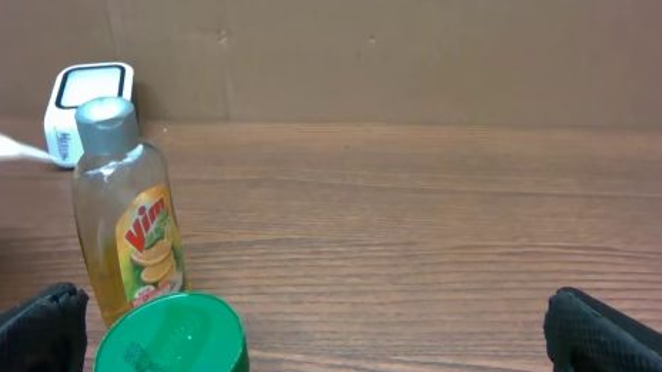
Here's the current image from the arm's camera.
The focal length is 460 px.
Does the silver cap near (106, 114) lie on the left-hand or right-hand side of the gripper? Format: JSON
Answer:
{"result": "left"}
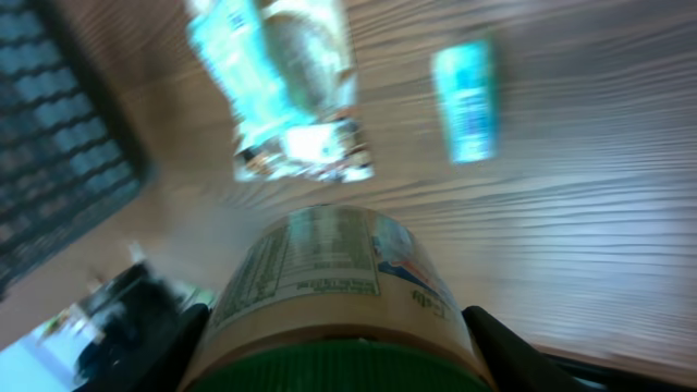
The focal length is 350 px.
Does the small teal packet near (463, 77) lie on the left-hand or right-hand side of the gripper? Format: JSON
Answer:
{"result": "right"}
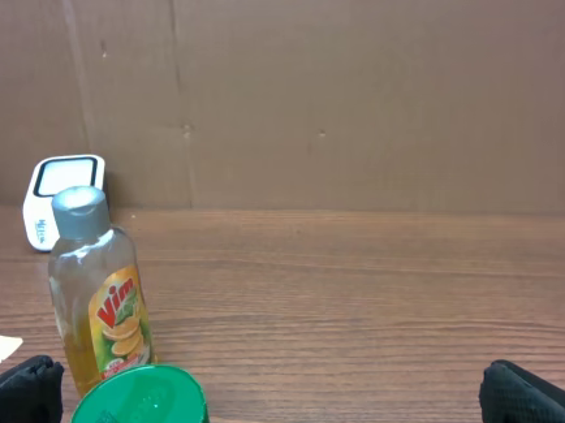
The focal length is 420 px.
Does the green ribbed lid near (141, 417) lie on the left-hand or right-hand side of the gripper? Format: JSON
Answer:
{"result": "left"}
